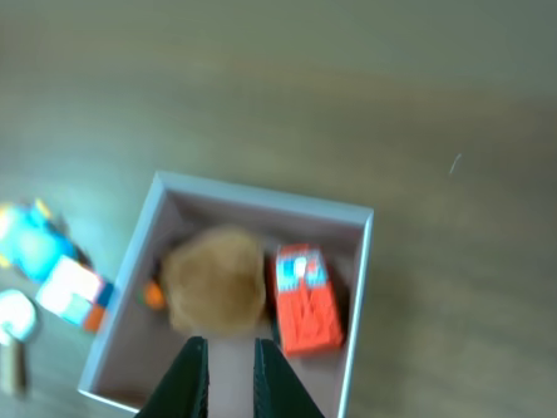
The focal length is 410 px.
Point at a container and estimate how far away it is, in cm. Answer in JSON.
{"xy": [192, 203], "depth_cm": 39.0}
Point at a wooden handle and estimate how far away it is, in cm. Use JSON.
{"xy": [11, 360], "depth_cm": 41.1}
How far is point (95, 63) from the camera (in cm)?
56.9
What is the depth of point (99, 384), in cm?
32.0
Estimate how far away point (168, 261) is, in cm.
36.5
